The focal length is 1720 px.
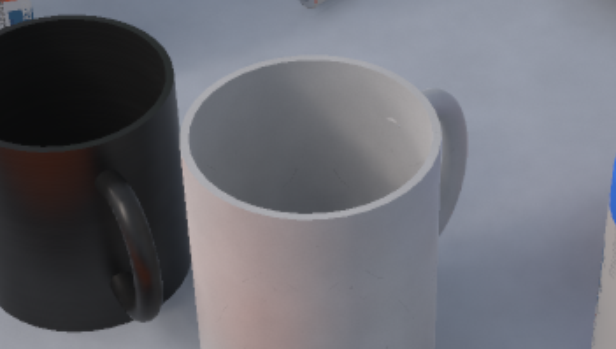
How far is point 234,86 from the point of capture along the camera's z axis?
620 millimetres

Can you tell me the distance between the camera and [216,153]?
2.065 ft

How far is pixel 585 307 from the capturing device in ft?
2.253

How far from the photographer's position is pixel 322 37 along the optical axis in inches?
32.72
